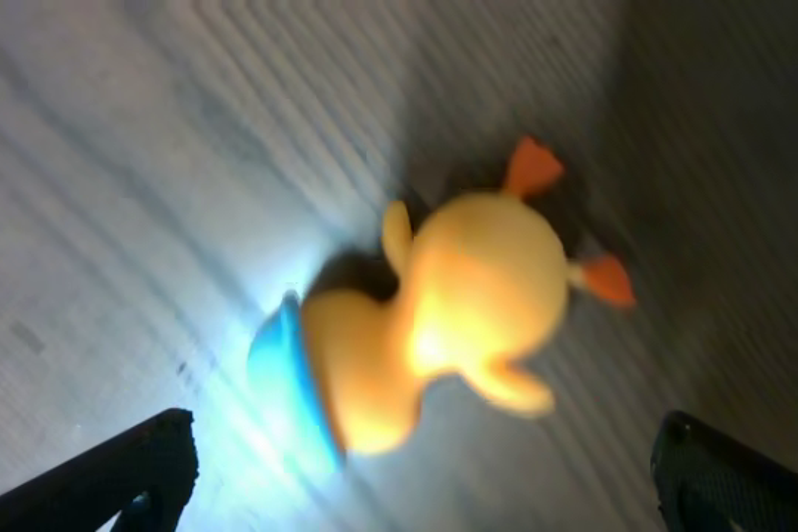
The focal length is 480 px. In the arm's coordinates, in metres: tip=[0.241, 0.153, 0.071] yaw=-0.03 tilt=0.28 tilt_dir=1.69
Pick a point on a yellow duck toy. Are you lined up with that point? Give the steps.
Yellow duck toy: at (475, 311)
Spot straight below the gripper: (421, 351)
Gap right in the picture ≈ 0.016 m
Gap up in the picture ≈ 0.013 m
Picture right, in the arm's axes = (cos(yaw), sin(yaw)) = (cos(-0.03), sin(-0.03)) = (1.000, -0.030)
Picture up, in the arm's axes = (-sin(yaw), cos(yaw)) = (0.030, 1.000)
Move = gap right * picture right + gap up * picture up = 0.016 * (1.000, -0.030) + 0.013 * (0.030, 1.000) = (0.016, 0.013) m
New position = tip + move = (0.241, 0.153) + (0.016, 0.013) = (0.257, 0.166) m
Length of the move = sqrt(0.016^2 + 0.013^2) = 0.021 m
Lined up (within 0.02 m)? 0.021 >= 0.02, so no
